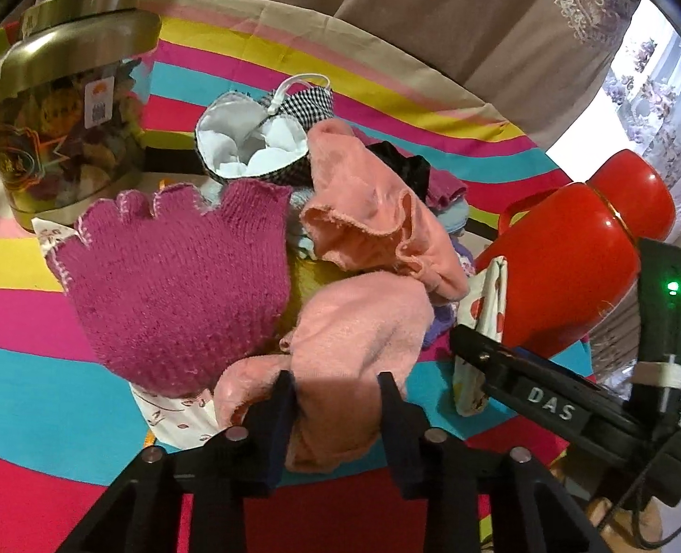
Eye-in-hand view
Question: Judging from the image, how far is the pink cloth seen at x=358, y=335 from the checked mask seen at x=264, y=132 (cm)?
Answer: 13.4 cm.

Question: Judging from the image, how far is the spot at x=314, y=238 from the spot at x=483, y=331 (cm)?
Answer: 12.5 cm.

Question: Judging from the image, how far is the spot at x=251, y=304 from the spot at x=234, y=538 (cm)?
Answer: 8.9 cm.

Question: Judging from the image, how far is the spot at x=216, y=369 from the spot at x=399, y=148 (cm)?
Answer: 25.5 cm.

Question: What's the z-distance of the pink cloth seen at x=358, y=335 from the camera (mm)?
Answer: 106 mm.

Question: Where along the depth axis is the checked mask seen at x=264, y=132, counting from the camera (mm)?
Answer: 160 mm.

